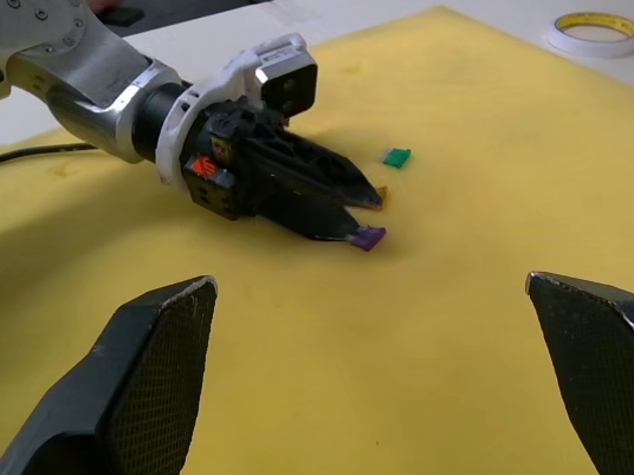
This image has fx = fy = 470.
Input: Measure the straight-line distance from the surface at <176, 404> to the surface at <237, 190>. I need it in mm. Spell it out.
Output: One hundred eighty-eight millimetres
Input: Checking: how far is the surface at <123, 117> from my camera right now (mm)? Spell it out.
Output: Two hundred fifty-eight millimetres
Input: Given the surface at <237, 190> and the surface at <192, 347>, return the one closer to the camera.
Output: The surface at <192, 347>
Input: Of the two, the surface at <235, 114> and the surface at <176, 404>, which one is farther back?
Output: The surface at <235, 114>
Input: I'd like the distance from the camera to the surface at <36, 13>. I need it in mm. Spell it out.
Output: Two hundred forty millimetres
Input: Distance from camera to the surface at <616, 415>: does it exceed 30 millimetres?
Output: Yes
